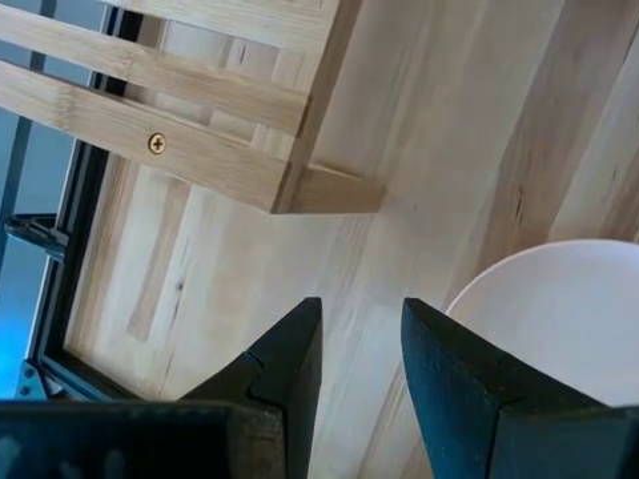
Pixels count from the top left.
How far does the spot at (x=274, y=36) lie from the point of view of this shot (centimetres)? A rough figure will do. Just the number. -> 15
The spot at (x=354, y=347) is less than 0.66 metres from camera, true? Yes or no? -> yes
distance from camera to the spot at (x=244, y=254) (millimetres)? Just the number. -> 351
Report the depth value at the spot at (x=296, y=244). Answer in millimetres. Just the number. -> 334
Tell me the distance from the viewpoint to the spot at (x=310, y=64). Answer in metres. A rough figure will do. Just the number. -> 0.14
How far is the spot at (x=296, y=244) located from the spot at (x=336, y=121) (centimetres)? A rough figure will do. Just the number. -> 10
